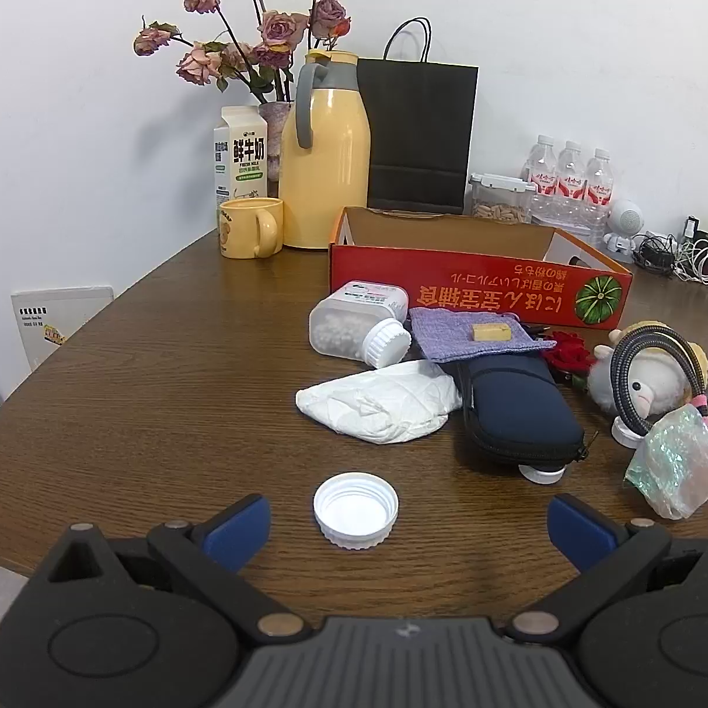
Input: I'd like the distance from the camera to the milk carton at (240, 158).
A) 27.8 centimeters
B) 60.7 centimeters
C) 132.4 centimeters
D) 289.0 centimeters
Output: B
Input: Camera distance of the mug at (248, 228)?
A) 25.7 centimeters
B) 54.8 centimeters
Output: B
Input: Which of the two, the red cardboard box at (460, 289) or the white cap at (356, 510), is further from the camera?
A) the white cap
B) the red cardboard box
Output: B
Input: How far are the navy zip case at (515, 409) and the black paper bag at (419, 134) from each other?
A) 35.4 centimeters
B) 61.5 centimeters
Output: B
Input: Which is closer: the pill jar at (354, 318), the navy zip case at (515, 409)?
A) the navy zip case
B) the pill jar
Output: A
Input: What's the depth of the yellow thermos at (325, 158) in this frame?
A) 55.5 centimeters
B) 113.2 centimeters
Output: A
